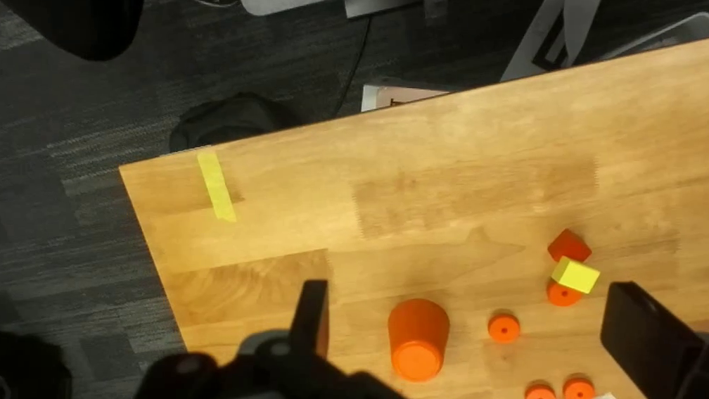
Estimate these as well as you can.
**Question:** the orange tapered cup at (418,319) how wide
[mm] A rough figure will do. Answer in a sentence.
**Answer:** To fit around the orange tapered cup at (418,319), the fingers should spread 65 millimetres.

**Question:** Tell me how long the orange tapered cup at (418,319) is, end to end. [mm] A rough figure will do. Answer in a sentence.
**Answer:** Taking its longest dimension, the orange tapered cup at (418,319) measures about 100 millimetres.

